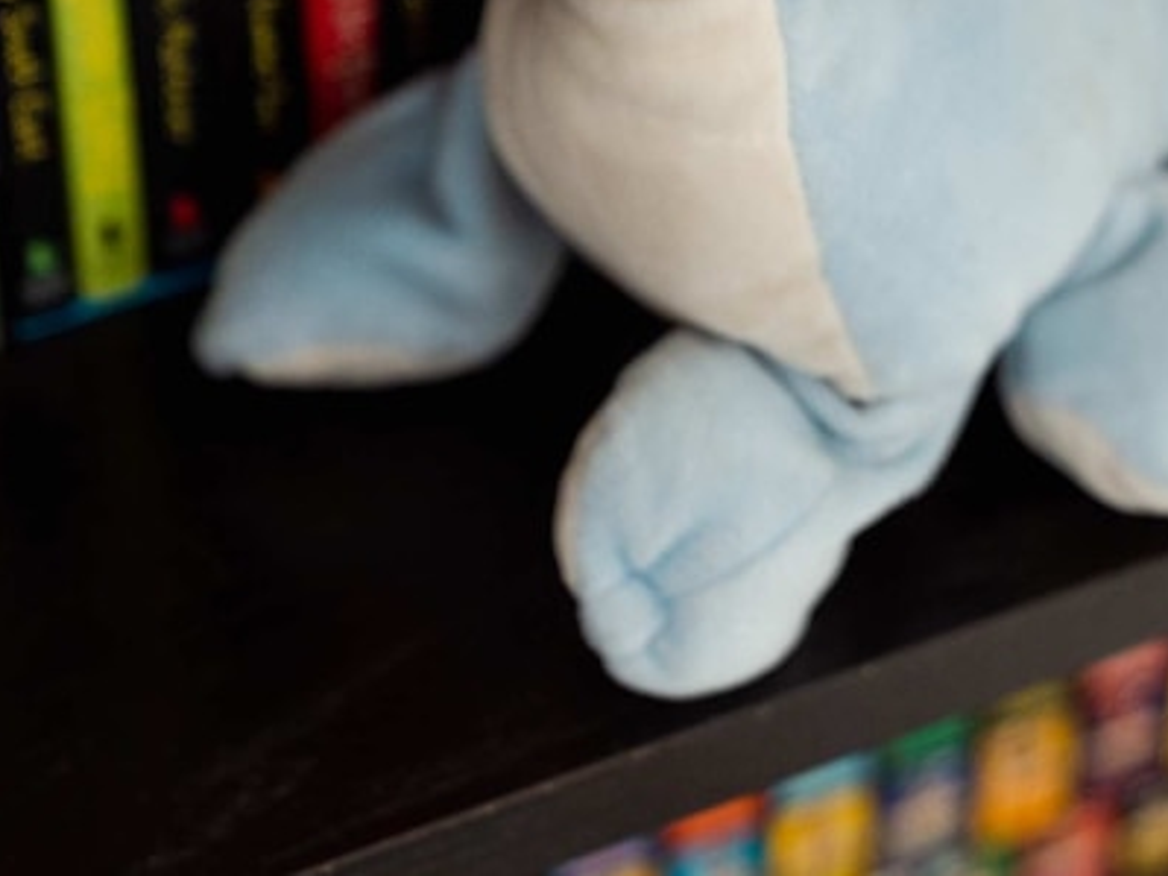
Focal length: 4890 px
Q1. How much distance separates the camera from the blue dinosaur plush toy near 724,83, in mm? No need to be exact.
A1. 792 millimetres

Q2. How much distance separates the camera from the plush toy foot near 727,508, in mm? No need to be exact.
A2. 833 millimetres

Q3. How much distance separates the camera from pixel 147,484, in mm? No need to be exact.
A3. 893 millimetres

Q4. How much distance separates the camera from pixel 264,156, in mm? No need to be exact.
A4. 924 millimetres

